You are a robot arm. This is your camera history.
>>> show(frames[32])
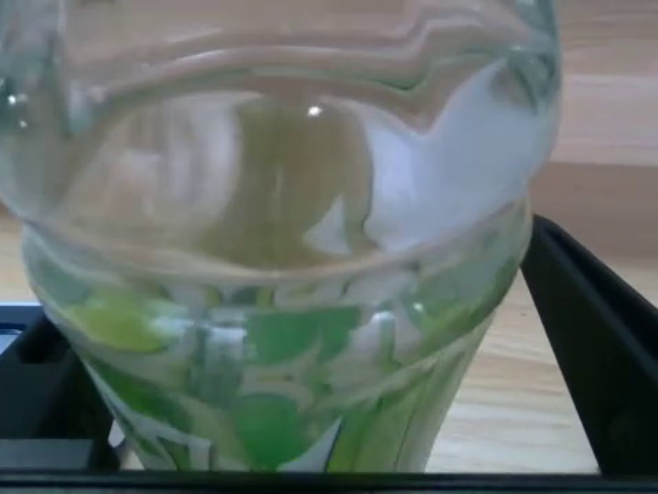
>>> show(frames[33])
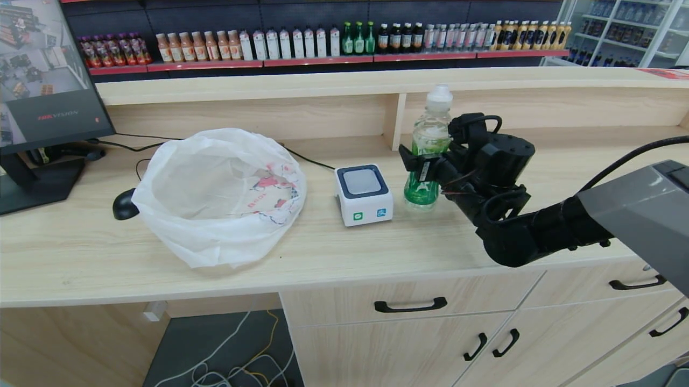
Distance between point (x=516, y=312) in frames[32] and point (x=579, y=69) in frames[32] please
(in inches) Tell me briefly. 8.2 in or so.
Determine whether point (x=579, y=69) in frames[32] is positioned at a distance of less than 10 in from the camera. No
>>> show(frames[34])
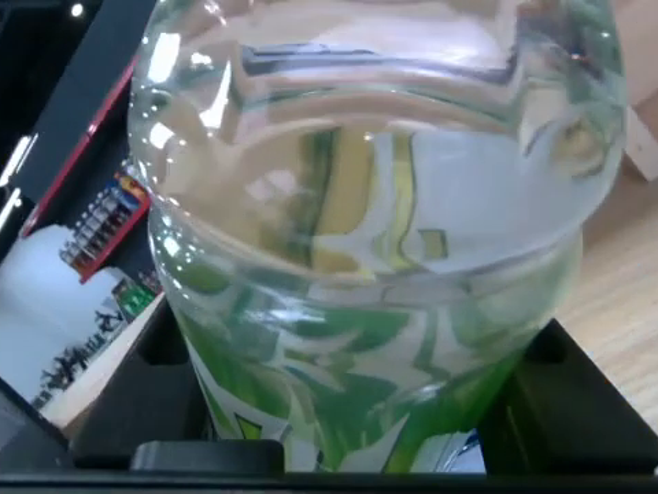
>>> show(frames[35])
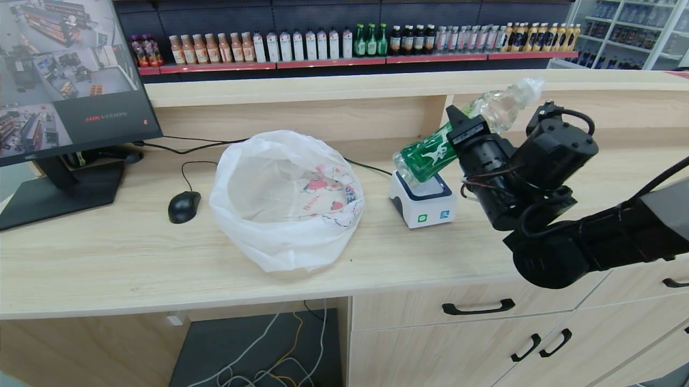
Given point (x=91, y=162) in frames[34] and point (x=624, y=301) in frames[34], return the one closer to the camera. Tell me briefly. Point (x=624, y=301) in frames[34], I think.
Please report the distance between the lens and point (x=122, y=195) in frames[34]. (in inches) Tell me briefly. The depth is 78.2 in.
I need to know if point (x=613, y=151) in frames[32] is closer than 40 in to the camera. Yes
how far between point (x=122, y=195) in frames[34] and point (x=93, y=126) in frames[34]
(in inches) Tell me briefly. Somewhere around 13.1 in.
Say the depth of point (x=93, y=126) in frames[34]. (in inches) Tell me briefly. 69.8 in or so.
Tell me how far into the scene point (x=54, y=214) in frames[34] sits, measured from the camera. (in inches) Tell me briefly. Point (x=54, y=214) in frames[34] sits about 83.0 in away.
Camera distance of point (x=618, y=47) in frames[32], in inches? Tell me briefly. About 13.2 in.
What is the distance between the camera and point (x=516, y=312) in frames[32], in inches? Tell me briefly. About 10.1 in.
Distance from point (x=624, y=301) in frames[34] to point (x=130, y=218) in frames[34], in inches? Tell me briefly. roughly 80.9 in
